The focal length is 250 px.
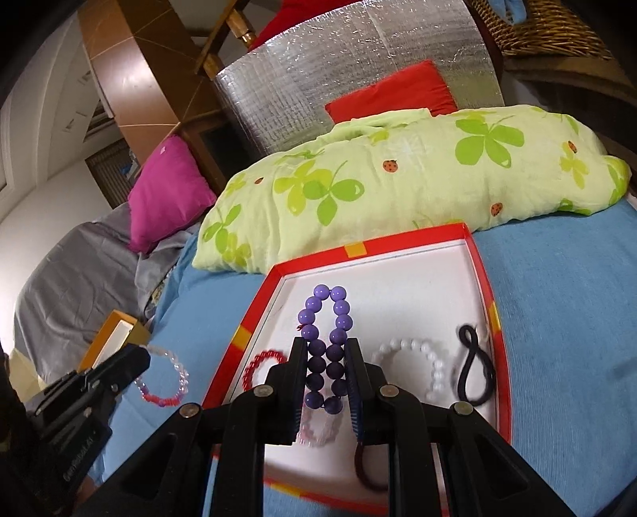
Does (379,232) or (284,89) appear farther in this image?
(284,89)

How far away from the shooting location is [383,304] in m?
0.24

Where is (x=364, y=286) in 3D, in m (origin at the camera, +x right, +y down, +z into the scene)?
(0.047, 0.007, 0.272)

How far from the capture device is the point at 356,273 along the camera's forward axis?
0.29 meters

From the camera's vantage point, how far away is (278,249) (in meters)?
0.37

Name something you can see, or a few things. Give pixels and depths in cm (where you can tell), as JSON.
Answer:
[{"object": "white floor", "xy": [391, 298], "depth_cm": 24.2}, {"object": "white bead bracelet", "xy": [422, 358]}, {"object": "black hair tie", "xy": [472, 366]}, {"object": "purple bead bracelet", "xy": [325, 318]}, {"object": "red bead bracelet", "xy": [261, 364]}]

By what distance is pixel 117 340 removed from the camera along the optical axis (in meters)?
0.47

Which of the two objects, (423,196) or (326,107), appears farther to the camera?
(326,107)

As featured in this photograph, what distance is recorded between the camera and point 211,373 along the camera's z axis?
11.35 inches

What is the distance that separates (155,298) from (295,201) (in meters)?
0.51

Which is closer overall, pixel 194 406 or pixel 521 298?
pixel 194 406

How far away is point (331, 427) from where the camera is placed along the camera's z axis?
17.0 cm

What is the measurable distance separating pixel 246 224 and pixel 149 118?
2.823ft

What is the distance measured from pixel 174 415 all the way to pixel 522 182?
345 millimetres

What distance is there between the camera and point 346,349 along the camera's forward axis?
114mm

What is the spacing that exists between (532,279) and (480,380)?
0.397 ft

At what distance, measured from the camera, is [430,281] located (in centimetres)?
23.3

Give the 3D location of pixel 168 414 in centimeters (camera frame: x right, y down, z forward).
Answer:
(-22.0, 19.1, 25.8)
